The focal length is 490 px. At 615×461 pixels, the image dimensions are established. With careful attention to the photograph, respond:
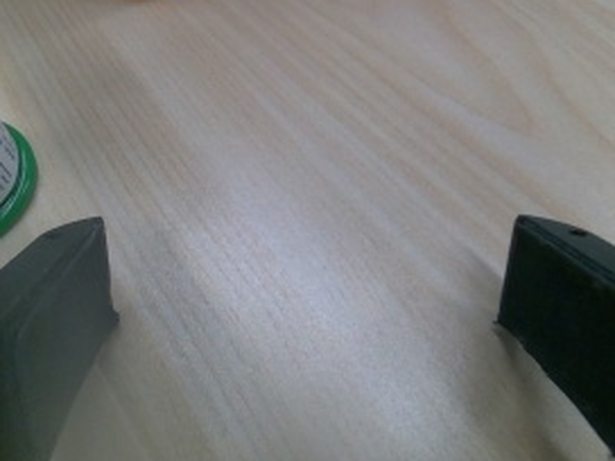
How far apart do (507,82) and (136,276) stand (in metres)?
0.108

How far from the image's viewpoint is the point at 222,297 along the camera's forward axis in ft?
0.341

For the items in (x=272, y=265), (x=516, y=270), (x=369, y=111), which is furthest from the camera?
(x=369, y=111)

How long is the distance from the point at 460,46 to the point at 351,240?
0.230 ft

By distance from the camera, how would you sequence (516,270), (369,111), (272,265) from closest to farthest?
1. (516,270)
2. (272,265)
3. (369,111)

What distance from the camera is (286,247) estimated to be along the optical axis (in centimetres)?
11.0

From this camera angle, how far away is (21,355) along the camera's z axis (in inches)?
2.34

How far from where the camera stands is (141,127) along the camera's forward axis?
4.80 inches

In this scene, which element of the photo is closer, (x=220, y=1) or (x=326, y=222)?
(x=326, y=222)

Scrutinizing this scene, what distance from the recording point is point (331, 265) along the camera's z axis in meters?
0.109

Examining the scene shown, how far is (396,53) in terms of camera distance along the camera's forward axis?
0.138 meters

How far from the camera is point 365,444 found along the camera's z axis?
9.4cm

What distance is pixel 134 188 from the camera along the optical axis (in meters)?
0.114

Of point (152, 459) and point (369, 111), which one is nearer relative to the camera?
point (152, 459)

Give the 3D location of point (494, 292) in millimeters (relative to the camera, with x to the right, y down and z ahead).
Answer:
(39, 13, 109)

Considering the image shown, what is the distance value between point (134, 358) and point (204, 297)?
1.9 cm

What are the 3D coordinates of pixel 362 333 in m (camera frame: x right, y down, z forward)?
(0.011, 0.021, 0.103)

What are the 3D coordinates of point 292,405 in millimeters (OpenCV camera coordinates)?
(-3, 34, 96)

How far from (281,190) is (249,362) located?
40 millimetres

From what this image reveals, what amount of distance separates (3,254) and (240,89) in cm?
7.1

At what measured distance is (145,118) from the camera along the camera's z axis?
123mm
